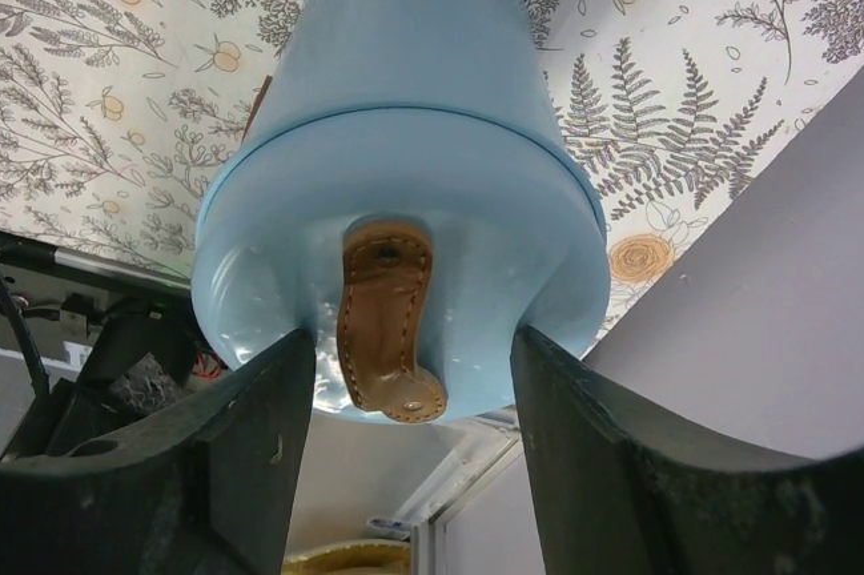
**Question:** The gripper tips — how far from the brown strap handle near (385, 310)? Answer in centimeters. Roughly is fine. Just the number.
**Answer:** 3

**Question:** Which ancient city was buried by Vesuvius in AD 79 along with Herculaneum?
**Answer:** Pompeii

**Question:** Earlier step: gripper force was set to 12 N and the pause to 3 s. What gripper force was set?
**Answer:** The gripper force was set to 12 N.

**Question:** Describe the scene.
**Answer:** A glossy light blue container with a brown stitched strap sits on a white surface printed with ferns and flowers. Two dark gripper fingers reach in from the bottom of the view. Dark equipment and cables are at the left, with a plain pale surface at the right.

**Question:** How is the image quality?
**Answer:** Fairly clear, slightly soft, with glare

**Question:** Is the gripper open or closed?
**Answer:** Open, jaws apart

